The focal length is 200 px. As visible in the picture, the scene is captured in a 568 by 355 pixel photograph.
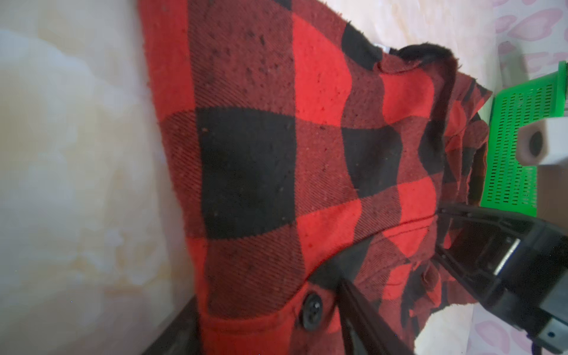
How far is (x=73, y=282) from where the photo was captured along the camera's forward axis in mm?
65

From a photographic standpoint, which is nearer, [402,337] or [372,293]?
[372,293]

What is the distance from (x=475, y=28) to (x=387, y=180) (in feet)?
1.293

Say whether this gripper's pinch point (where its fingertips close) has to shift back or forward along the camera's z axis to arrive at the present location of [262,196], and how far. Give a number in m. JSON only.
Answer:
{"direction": "back", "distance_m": 0.026}

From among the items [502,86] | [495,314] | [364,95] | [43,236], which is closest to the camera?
[43,236]

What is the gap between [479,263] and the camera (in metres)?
0.145

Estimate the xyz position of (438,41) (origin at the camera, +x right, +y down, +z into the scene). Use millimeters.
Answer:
(186, -146, 229)

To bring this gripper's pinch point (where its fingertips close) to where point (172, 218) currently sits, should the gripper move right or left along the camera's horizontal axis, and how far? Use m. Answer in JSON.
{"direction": "left", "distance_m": 0.042}

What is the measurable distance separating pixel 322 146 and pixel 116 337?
10.5 centimetres

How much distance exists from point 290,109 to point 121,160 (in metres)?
0.063

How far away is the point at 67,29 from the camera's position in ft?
0.199

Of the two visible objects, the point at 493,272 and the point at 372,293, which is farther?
the point at 493,272

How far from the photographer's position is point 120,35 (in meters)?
0.068

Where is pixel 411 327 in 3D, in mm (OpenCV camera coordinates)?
(105, 109, 154)

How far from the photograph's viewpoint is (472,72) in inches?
12.47

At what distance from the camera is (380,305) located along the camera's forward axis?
0.373 ft

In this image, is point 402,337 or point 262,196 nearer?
point 262,196

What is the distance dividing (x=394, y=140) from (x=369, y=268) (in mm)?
67

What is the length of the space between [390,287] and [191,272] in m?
0.112

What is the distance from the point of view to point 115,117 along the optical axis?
0.069 meters

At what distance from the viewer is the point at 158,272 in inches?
3.14

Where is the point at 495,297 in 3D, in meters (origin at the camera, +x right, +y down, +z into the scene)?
(0.148, 0.076, 0.135)

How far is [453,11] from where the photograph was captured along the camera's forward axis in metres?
0.250

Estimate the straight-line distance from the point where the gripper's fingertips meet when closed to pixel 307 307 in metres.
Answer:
0.022

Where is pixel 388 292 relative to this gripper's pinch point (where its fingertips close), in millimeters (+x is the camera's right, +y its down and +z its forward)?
(67, 13, 24)

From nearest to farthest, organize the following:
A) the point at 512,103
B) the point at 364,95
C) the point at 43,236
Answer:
the point at 43,236
the point at 364,95
the point at 512,103

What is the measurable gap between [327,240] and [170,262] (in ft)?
0.218
